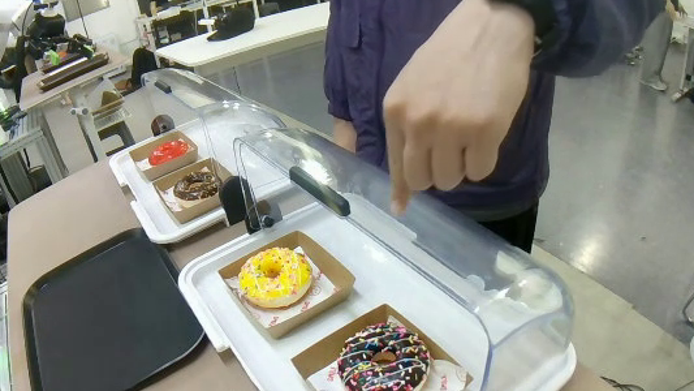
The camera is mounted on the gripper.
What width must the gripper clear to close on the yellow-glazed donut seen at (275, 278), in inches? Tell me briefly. The yellow-glazed donut seen at (275, 278) measures 3.6 inches across.
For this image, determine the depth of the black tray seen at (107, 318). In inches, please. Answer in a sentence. From where the picture was taken, the black tray seen at (107, 318) is about 24.6 inches away.
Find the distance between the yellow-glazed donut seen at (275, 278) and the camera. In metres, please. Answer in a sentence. Seen from the camera, the yellow-glazed donut seen at (275, 278) lies at a depth of 0.577 metres.
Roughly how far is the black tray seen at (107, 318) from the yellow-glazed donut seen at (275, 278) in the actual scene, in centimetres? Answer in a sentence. Taking depth into account, the black tray seen at (107, 318) and the yellow-glazed donut seen at (275, 278) are 26.5 centimetres apart.
